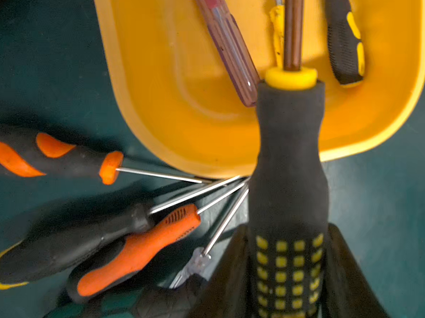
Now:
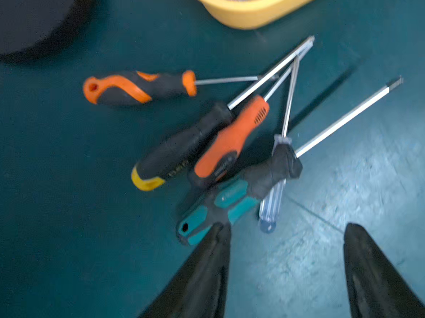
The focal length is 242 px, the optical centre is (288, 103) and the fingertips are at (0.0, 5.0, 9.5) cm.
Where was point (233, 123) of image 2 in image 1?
[147, 235]
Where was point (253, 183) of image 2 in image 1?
out of view
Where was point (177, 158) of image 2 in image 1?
[58, 264]
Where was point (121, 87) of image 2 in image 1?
out of view
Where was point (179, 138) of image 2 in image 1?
[69, 238]
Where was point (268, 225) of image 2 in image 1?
out of view
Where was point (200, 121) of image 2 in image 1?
[107, 221]
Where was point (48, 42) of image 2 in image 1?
out of view
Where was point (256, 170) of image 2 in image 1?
[152, 308]
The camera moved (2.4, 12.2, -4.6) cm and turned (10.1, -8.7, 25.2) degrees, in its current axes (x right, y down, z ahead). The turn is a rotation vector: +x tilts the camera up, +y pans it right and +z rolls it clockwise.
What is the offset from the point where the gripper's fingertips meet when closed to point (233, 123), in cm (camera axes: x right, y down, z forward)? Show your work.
Same point in image 1: (147, 235)
Lens distortion: small
Corrected for the turn = (147, 235) rotated by (-10.1, 8.7, -25.2) degrees = (258, 332)
Shift in y = 332 - 123 = 209 px
Pixels from centre = 332 - 103 = 229 px
Depth = (focal length * move down - pixels from centre * move ahead) / shift = (242 * 12.2 - 229 * (-4.6)) / 209 = (2952.4 - (-1053.4)) / 209 = 4005.8 / 209 = 19.2 cm
Right of the camera: about -4.4 cm
Down from the camera: about 1.4 cm
From the fingertips = (right, down, depth) - fingertips = (-4.4, 1.4, 19.2) - (0.0, 5.0, 9.5) = (-4.4, -3.6, 9.7) cm
Would closing now pinch that exact spot? no
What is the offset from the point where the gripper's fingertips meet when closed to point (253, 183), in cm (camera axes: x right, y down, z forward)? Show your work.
Same point in image 1: out of view, so can't triangulate
Estimated depth: about 17.9 cm
Right of the camera: about -2.6 cm
Down from the camera: about 5.5 cm
From the fingertips = (right, down, depth) - fingertips = (-2.6, 5.5, 17.9) - (0.0, 5.0, 9.5) = (-2.6, 0.5, 8.4) cm
Would closing now pinch that exact spot? no
